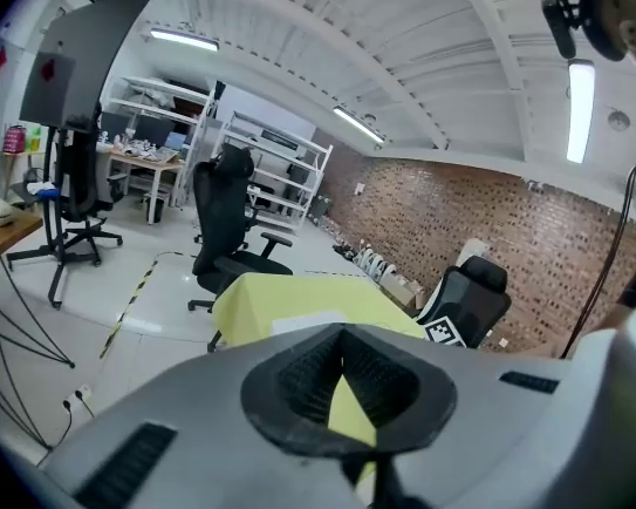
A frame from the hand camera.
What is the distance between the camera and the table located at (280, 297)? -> 1.8 feet
